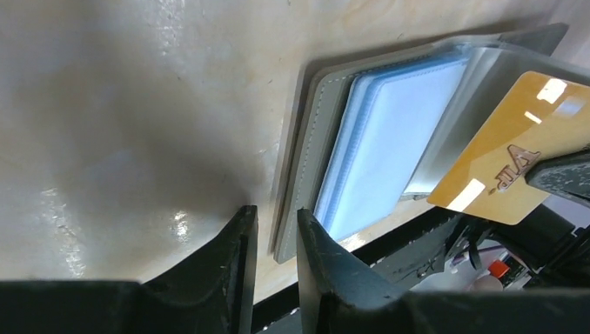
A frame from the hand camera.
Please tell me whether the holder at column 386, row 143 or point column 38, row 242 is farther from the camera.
The holder at column 386, row 143
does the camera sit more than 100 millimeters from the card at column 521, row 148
Yes
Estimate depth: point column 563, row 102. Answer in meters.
0.163 meters
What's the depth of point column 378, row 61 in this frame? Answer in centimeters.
13.3 centimeters
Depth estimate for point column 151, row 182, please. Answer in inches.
4.3 inches
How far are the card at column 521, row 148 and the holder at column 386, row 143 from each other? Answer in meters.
0.072 meters
